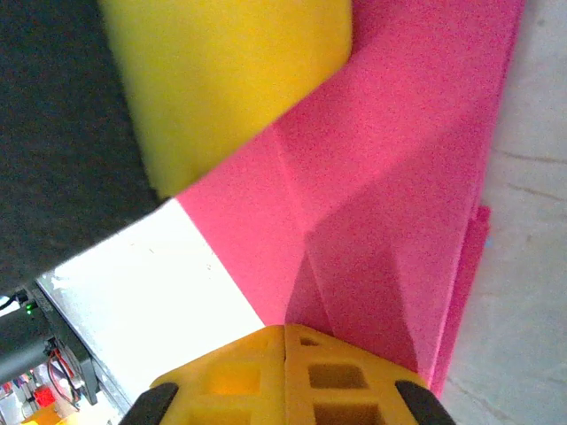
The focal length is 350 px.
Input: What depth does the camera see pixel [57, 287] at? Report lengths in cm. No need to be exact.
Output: 30 cm
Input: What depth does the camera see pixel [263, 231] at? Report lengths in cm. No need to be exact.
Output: 8 cm
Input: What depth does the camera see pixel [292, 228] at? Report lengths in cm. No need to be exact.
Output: 8 cm
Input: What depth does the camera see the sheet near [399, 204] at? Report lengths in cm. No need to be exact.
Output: 6 cm
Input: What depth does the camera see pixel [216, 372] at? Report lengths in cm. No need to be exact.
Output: 7 cm
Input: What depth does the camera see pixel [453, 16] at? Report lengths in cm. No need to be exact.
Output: 4 cm
